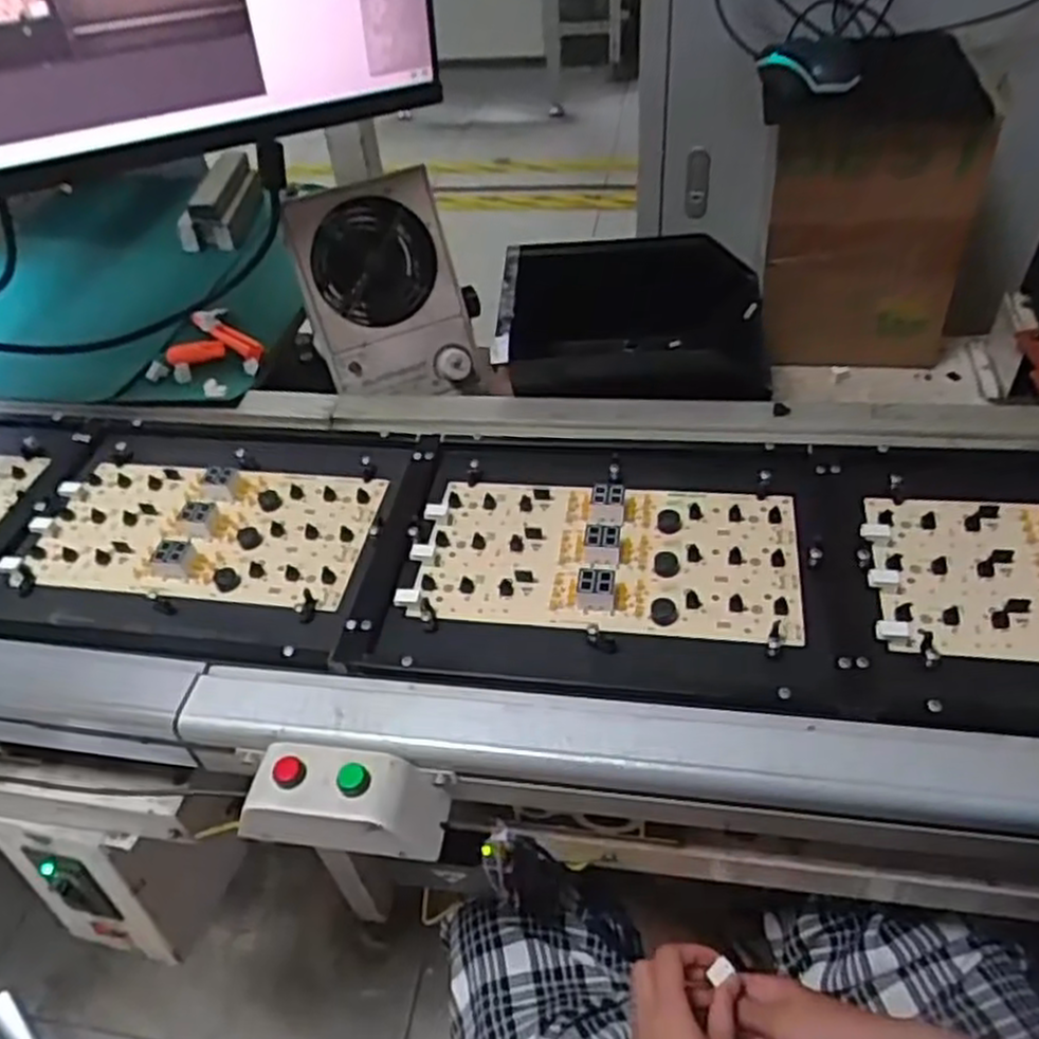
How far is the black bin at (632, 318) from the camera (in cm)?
73.9
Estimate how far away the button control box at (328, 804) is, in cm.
47.1
